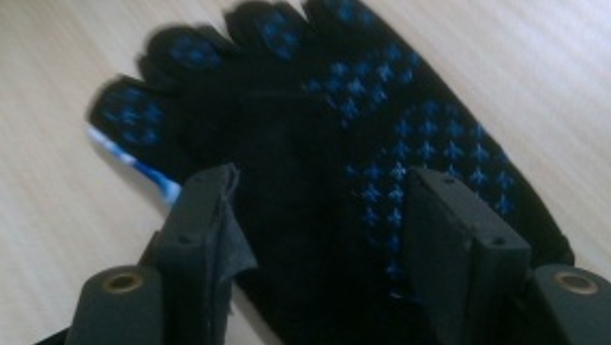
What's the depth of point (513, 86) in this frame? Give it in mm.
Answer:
It's about 154 millimetres away.
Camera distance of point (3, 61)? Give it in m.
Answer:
It's about 0.138 metres away.
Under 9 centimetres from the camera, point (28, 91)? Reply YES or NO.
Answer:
NO
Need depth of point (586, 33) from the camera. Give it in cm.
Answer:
Somewhere near 16.6 centimetres.
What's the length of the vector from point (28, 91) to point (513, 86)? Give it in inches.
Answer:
Best guess: 5.9 inches.
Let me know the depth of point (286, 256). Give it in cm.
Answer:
It's 10.0 centimetres away.
